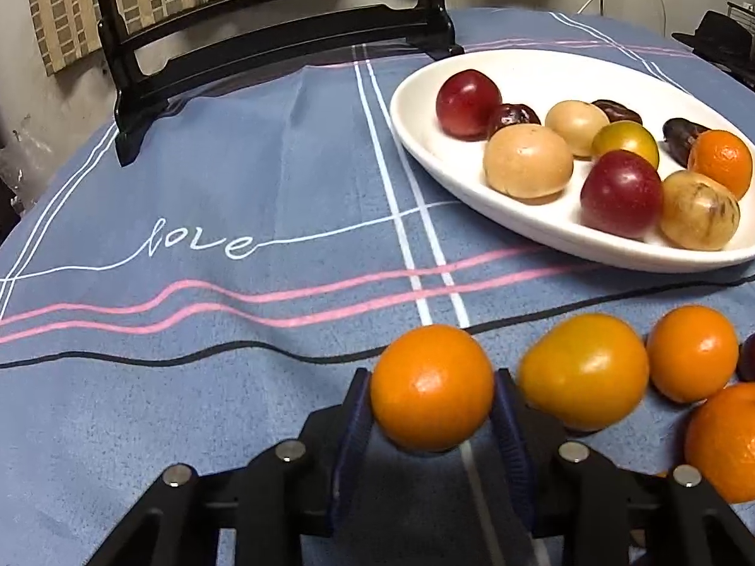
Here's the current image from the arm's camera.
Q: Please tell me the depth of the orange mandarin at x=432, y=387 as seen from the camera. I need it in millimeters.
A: 99 millimeters.
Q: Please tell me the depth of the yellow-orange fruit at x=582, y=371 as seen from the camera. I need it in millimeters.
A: 103 millimeters.
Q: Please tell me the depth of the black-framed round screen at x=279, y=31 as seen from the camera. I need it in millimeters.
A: 315 millimeters.
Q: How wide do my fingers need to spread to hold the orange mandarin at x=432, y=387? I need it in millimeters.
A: 35 millimeters.
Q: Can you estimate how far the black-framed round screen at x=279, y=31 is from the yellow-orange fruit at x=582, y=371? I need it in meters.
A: 0.402 meters.
